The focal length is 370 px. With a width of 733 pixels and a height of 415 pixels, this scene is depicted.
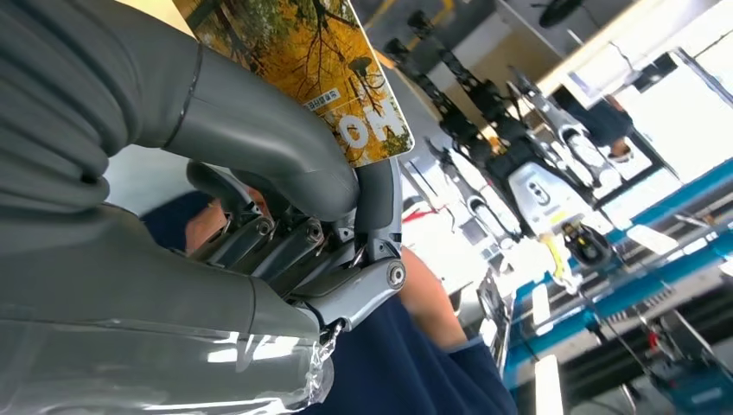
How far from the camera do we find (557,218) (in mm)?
1842

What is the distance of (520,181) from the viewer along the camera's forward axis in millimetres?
1920

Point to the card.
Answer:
(324, 77)
